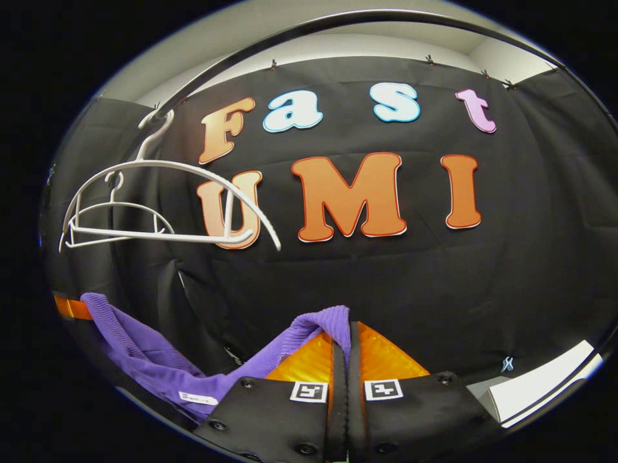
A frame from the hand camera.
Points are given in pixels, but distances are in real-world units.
Q1. Please give distance of the spot at (326, 280) from the spot at (463, 192). Round it.
A1. 0.65 metres

Q2. Please give distance of the spot at (460, 372) from the spot at (328, 90). Round it.
A2. 1.78 metres

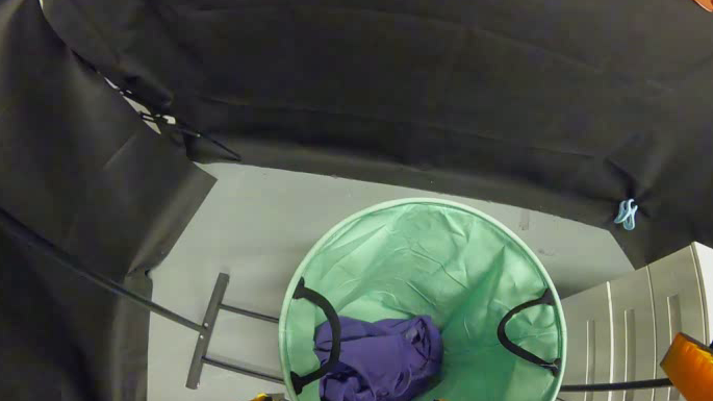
Q3. Please give distance of the spot at (137, 231) from the spot at (112, 148). Round it.
A3. 0.26 metres

Q4. Please give distance of the spot at (476, 307) from the spot at (550, 264). Round it.
A4. 0.56 metres

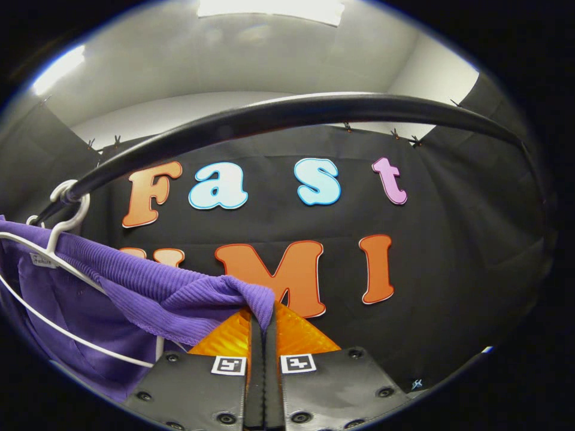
Q5. Please give distance of the spot at (376, 252) from the spot at (307, 90). Round it.
A5. 1.73 metres

Q6. Please give distance of the spot at (339, 342) from the spot at (196, 135). Round it.
A6. 0.81 metres

